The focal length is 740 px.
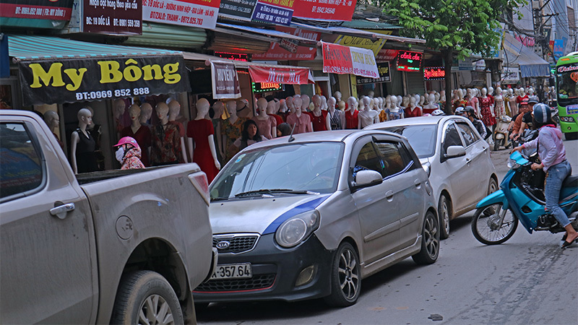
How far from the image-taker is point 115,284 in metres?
4.09

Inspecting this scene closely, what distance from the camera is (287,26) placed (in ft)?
58.7

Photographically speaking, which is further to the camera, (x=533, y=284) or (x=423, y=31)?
(x=423, y=31)

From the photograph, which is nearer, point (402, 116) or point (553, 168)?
point (553, 168)

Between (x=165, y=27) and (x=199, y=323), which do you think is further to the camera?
(x=165, y=27)

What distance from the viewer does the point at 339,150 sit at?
7367 mm

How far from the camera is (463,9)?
23344mm

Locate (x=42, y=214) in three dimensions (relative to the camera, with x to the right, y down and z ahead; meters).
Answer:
(-1.20, 0.25, 3.58)

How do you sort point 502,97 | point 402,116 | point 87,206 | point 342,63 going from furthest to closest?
point 502,97 > point 402,116 > point 342,63 > point 87,206

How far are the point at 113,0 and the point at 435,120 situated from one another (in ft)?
17.0

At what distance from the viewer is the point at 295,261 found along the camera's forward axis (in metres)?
6.17

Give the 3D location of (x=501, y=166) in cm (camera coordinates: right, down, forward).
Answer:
(574, 11, 1994)

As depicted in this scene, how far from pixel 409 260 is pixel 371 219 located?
2.13m

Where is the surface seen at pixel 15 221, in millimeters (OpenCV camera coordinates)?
(-1259, 271, 3391)

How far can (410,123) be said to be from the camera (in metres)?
11.3

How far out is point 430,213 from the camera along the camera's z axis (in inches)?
339

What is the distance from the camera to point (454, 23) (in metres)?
23.4

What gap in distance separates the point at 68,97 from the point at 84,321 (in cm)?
538

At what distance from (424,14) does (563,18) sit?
42811mm

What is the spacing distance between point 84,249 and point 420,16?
21.4 meters

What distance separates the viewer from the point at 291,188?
710 cm

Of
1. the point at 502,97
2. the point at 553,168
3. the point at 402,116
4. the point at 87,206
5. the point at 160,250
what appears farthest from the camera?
the point at 502,97

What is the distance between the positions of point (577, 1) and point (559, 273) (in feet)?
234
